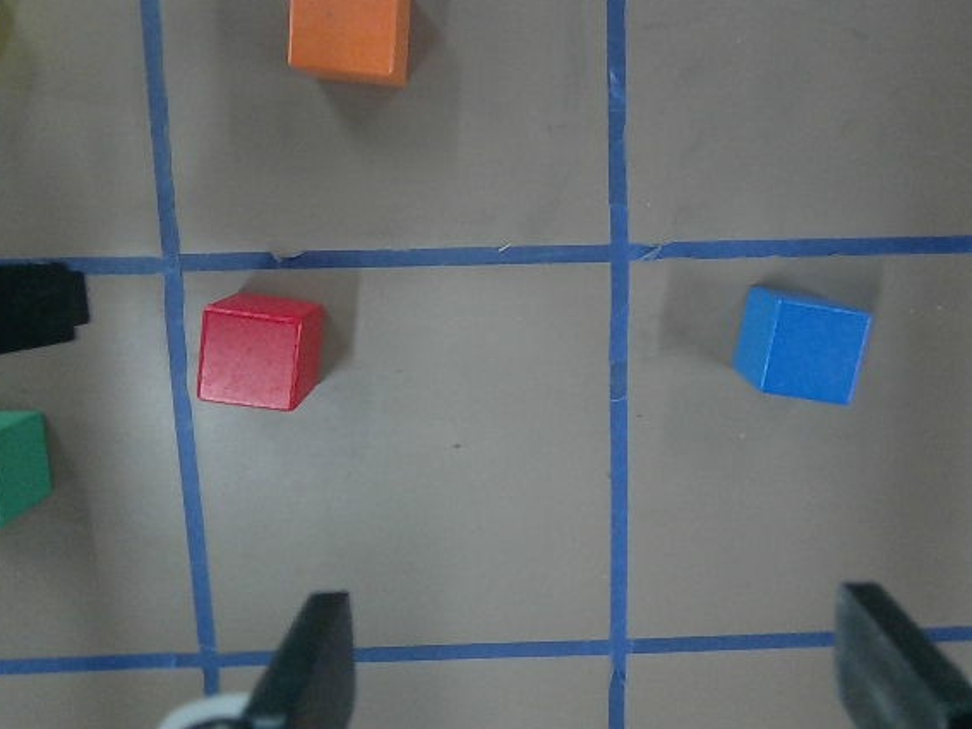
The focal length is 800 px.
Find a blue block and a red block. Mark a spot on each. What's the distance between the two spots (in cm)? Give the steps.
Blue block: at (803, 343), depth: about 40.3 cm
Red block: at (261, 342), depth: about 39.4 cm
Difference in the image plane: about 27.1 cm
Depth difference = 40.3 - 39.4 = 0.9 cm
Straight-line distance = sqrt(difference in the image plane^2 + depth difference^2) = sqrt(27.1^2 + 0.9^2) = 27.1 cm
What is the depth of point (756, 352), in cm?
42.0
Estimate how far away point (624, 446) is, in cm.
46.0
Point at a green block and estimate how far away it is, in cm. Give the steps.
Location: (14, 463)
Opposite edges: (14, 412), (14, 517)
Apparent size = 517 - 412 = 105 px
Actual size: about 5.6 cm
Depth = focal length * actual size / apparent size = 800 * 5.6 / 105 = 42.7 cm
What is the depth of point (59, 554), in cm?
46.2
